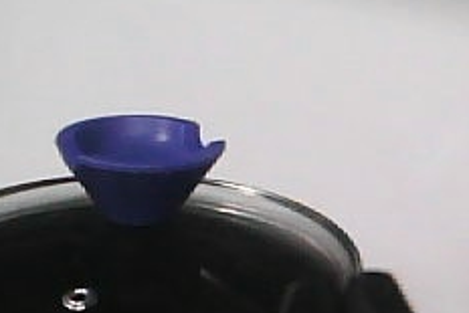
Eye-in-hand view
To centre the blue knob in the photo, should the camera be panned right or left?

left

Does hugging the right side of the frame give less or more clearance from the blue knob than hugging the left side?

more

